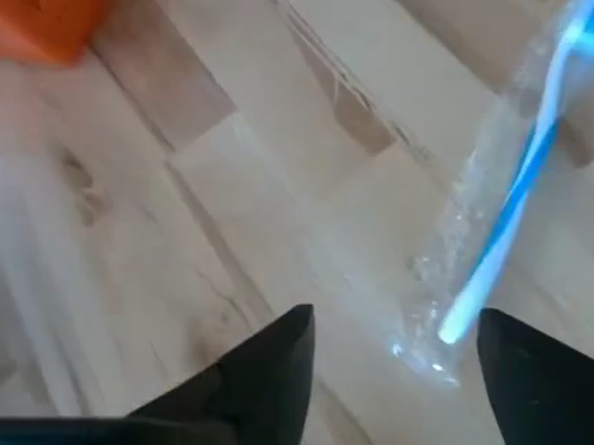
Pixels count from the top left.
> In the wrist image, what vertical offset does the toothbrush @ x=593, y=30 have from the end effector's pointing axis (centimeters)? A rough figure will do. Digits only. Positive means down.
-8
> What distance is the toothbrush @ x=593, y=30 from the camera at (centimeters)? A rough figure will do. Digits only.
18
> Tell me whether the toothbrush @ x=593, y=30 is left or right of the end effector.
right
